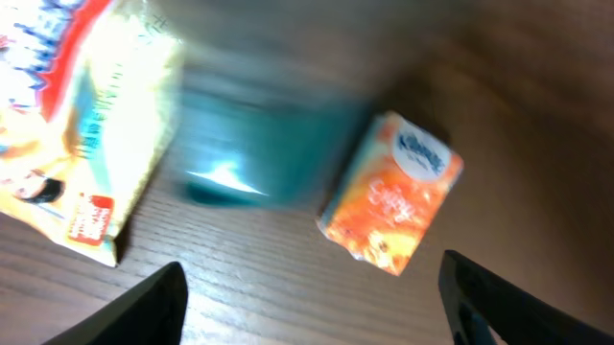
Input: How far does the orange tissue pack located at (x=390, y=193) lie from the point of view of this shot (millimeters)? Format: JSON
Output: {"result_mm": 167}
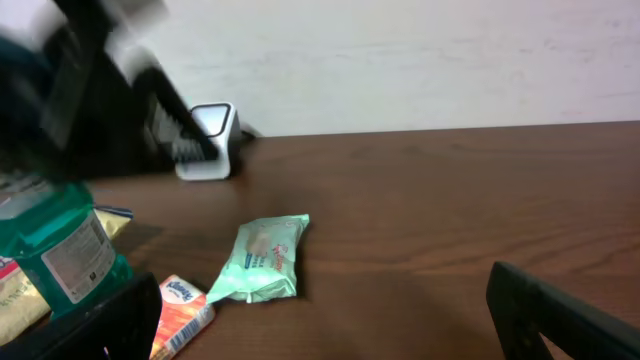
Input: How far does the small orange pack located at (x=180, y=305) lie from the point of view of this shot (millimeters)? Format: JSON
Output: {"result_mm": 271}
